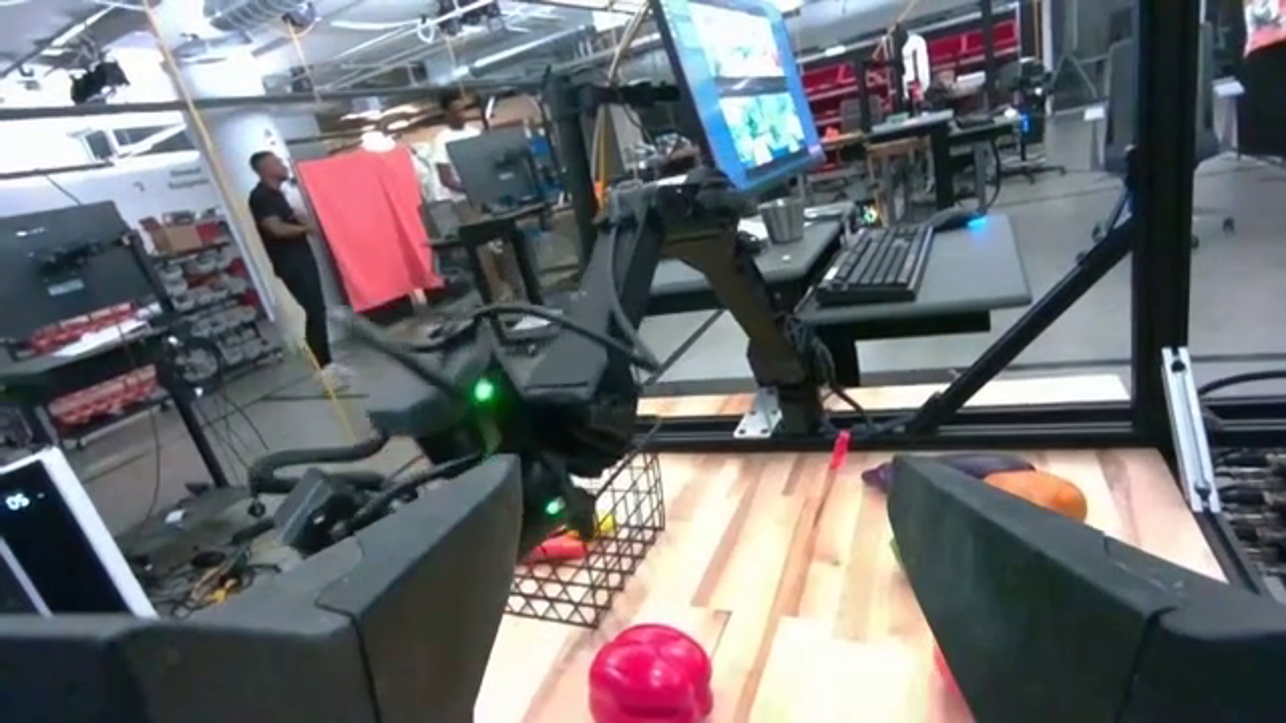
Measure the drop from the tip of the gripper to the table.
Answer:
About 0.354 metres
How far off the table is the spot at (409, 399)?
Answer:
About 0.316 metres
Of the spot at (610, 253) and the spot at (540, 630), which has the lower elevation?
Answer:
The spot at (540, 630)
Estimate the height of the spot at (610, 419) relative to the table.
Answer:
About 0.250 metres
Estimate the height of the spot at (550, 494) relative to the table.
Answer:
About 0.230 metres
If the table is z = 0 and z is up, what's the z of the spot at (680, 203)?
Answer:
About 0.345 metres
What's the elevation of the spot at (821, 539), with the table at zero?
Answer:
About 0.000 metres
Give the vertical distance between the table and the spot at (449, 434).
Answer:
About 0.292 metres
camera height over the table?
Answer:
About 0.412 metres
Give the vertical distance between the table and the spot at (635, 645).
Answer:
About 0.075 metres
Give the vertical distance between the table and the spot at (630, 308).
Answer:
About 0.291 metres
